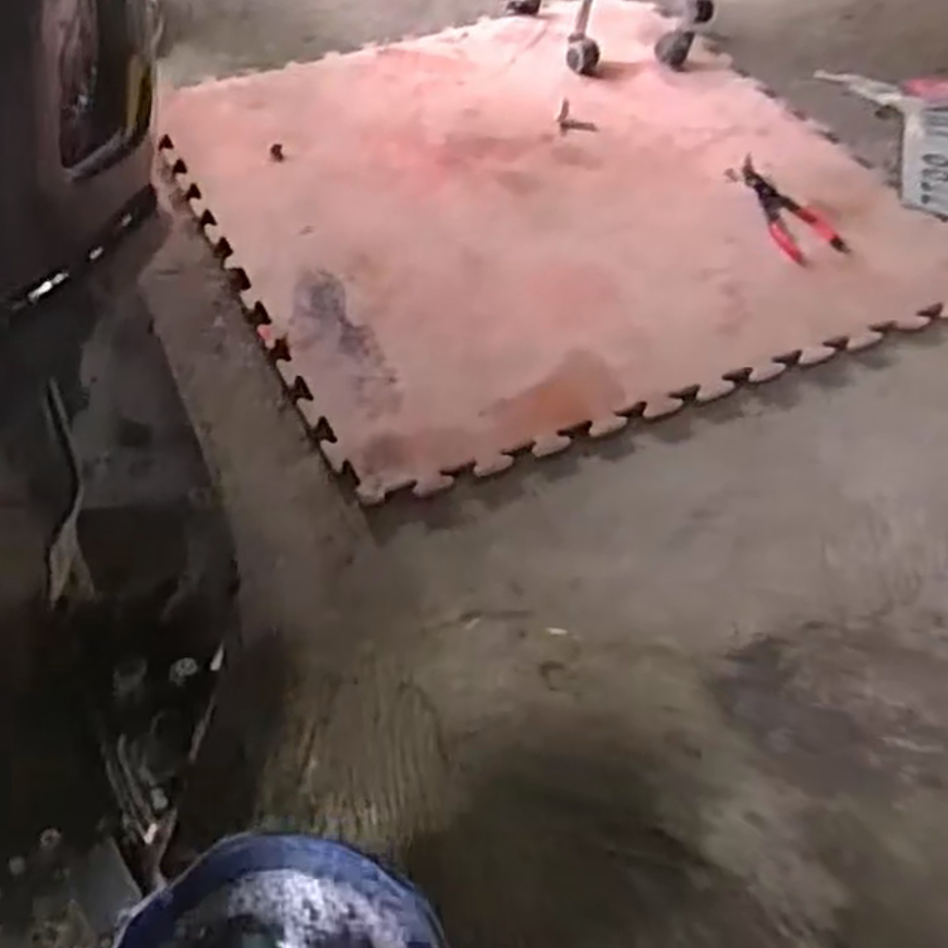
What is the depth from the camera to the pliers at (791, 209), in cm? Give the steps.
Edge pixels: (746, 155), (845, 254)
True size parallel to the image plane ~ 21.7 cm
Apparent size = sqrt((845 - 746)**2 + (254 - 155)**2) = 140 px
Focal length ~ 960 px
Distance = focal length * true size / apparent size = 960 * 21.7 / 140 = 148.8 cm
